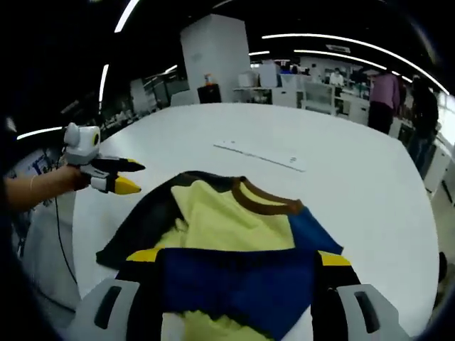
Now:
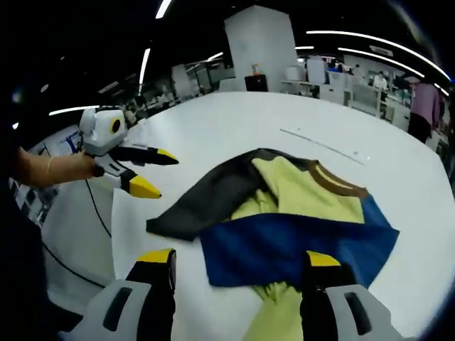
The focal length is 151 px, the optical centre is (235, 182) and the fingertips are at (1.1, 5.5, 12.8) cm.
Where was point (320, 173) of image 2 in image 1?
[243, 192]
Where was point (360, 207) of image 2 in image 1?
[288, 226]
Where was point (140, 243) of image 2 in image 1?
[93, 272]
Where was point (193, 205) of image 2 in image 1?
[126, 237]
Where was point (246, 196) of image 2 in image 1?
[168, 225]
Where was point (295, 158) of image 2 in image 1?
[219, 178]
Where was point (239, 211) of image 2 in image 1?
[161, 241]
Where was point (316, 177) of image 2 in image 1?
[238, 197]
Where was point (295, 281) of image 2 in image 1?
[206, 310]
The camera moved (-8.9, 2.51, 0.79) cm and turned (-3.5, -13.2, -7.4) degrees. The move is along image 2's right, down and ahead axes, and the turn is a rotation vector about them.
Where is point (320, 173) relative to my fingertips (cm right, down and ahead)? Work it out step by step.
In image 1: (243, 192)
Lens distortion: too large to triangulate
Depth by eye ~ 26.8 cm
Right of the camera ~ 16.9 cm
Down from the camera ~ -1.8 cm
From the fingertips = (right, down, depth) - fingertips = (16.9, -1.8, 26.8) - (1.1, 5.5, 12.8) = (15.8, -7.3, 14.0) cm
If I closed now, would that point be between the fingertips? no
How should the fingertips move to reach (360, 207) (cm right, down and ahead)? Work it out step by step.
In image 1: (288, 226)
Lens distortion: too large to triangulate
Depth by eye ~ 19.0 cm
Right of the camera ~ 21.1 cm
Down from the camera ~ 4.1 cm
From the fingertips = (right, down, depth) - fingertips = (21.1, 4.1, 19.0) - (1.1, 5.5, 12.8) = (20.0, -1.4, 6.2) cm
If I closed now, would that point be between the fingertips? no
